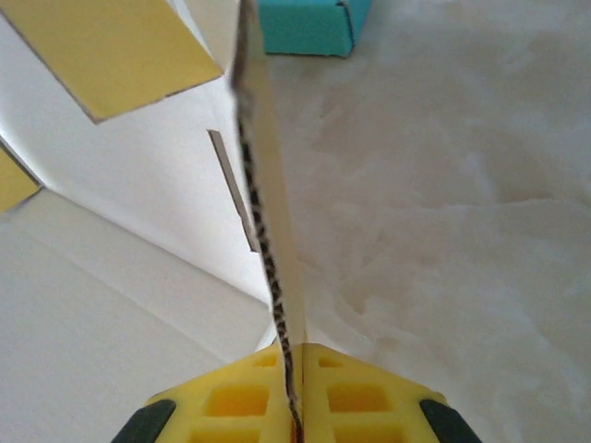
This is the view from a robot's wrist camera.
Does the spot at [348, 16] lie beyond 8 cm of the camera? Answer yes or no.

yes

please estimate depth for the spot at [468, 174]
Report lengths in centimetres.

~16 cm

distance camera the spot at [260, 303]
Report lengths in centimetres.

~17 cm

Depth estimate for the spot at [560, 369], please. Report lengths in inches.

~5 in

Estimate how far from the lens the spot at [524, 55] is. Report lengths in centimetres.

~17 cm

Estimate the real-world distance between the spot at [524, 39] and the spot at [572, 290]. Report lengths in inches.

~5 in

